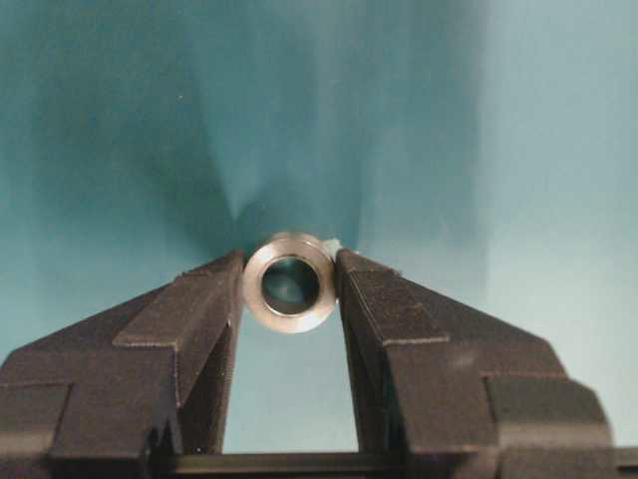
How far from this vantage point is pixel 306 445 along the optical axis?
0.18 metres

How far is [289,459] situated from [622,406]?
0.14 metres

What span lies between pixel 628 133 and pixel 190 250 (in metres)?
0.12

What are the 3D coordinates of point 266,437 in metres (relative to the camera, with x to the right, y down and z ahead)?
(-0.011, 0.057, 0.178)

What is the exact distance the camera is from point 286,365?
17.2 cm

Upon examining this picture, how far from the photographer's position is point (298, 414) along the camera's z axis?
0.18 metres

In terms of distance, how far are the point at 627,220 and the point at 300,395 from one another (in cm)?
9.8

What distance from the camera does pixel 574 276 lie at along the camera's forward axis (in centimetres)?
16.7

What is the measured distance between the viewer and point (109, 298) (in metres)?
0.17

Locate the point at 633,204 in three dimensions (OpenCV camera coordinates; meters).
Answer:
(0.085, -0.008, 0.164)

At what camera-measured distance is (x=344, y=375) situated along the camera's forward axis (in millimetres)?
173

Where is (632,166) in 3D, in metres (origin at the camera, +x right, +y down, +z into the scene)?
(0.083, -0.018, 0.161)

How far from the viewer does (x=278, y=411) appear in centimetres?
17.6

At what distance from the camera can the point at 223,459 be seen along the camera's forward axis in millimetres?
73

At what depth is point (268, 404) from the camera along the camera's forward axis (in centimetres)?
17.5
